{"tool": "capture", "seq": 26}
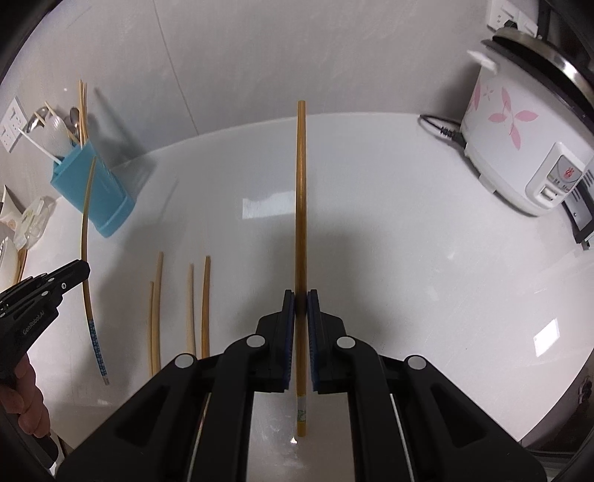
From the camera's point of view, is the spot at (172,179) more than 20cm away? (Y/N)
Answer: Y
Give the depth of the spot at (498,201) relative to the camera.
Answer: 24.9cm
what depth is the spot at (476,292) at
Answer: 19.0cm
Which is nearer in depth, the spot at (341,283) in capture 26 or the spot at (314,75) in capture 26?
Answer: The spot at (341,283) in capture 26
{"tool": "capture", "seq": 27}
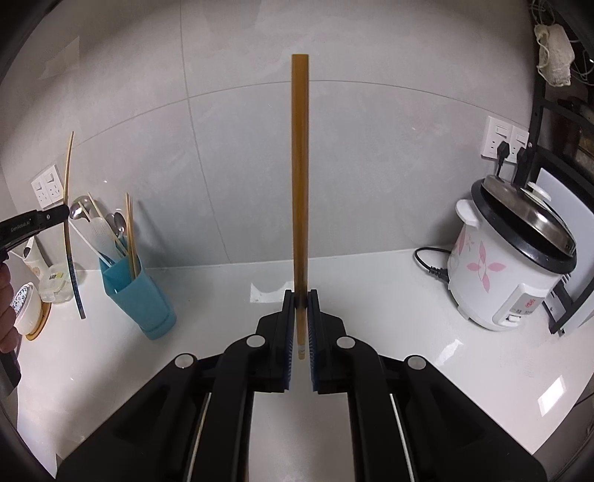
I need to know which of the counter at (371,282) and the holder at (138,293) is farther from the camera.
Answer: The counter
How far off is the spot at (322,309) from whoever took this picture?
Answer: 38.6cm
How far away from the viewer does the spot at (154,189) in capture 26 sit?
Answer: 29.6cm
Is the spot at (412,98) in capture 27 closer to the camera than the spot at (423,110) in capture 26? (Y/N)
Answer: Y
